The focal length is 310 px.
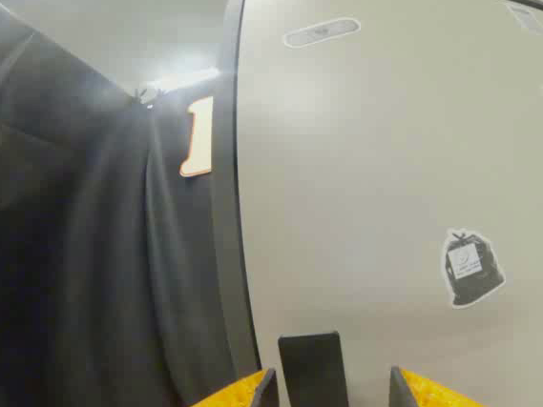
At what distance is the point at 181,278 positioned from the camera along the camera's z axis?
87.2 cm

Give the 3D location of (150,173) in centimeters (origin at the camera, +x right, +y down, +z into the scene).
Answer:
(-43.1, -12.9, 104.9)

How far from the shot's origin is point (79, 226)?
729 mm

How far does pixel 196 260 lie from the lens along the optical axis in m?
0.904

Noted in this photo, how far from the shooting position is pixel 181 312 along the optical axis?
0.831 meters

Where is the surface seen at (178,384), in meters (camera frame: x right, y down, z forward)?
(-0.304, 0.577, 0.739)

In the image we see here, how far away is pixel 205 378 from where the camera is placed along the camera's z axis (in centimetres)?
74.0

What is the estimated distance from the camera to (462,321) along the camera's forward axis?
0.458ft

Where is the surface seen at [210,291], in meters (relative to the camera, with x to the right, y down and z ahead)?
(-0.185, 0.282, 0.864)

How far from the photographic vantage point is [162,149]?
1071 mm

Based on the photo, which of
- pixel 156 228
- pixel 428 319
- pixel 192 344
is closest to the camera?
pixel 428 319

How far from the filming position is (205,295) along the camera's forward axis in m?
0.860

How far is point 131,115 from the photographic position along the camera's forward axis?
1.029 metres

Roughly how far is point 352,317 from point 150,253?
2.939 feet

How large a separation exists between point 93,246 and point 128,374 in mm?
402

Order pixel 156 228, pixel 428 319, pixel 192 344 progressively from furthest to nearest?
1. pixel 156 228
2. pixel 192 344
3. pixel 428 319

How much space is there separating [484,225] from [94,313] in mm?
851

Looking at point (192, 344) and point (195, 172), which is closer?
point (192, 344)

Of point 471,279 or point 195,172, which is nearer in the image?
point 471,279

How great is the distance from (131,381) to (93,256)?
395 mm

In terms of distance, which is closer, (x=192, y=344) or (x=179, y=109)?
(x=192, y=344)

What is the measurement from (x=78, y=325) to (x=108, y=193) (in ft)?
1.436

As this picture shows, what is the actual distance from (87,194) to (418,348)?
35.11 inches
